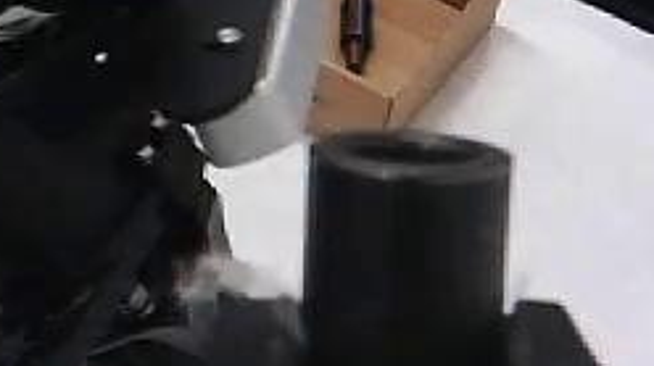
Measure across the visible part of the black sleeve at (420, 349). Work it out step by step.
Real size: about 1.7 cm
Edges: (306, 343), (503, 354)
Apparent size = sqrt((503 - 306)^2 + (354 - 343)^2) = 197 px
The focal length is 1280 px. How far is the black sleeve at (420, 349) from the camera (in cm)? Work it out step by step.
Depth = focal length * real size / apparent size = 1280 * 1.7 / 197 = 11.0 cm
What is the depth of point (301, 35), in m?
0.293
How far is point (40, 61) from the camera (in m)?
0.298
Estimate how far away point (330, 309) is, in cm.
11.1
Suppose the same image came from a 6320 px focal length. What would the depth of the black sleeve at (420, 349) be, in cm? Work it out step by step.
Depth = focal length * real size / apparent size = 6320 * 1.7 / 197 = 54.5 cm
